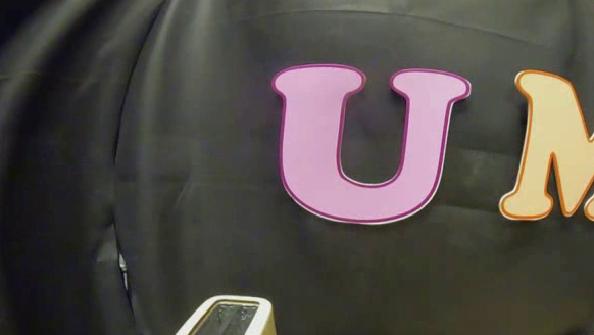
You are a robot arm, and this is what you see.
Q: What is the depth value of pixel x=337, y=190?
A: about 20.6 in
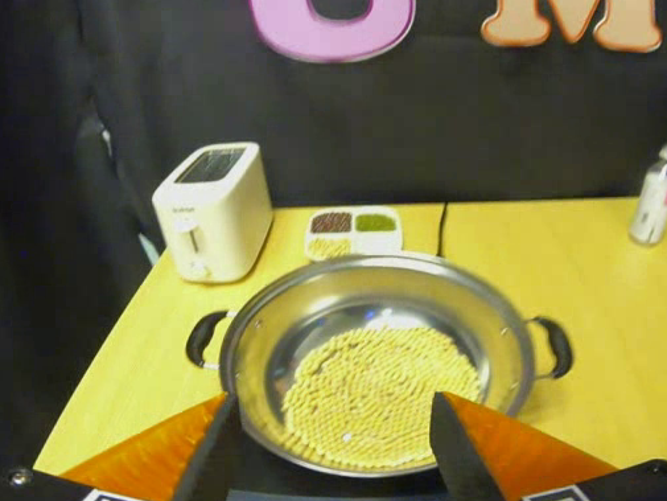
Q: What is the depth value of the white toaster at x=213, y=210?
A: about 21.4 in
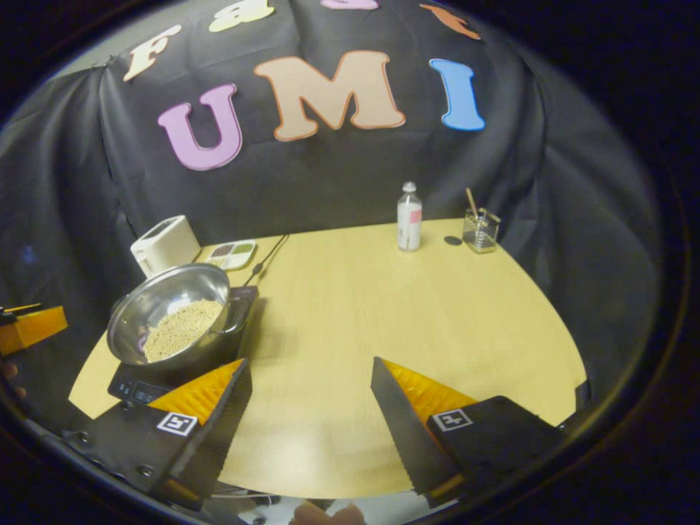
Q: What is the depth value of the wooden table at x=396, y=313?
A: about 14.8 in
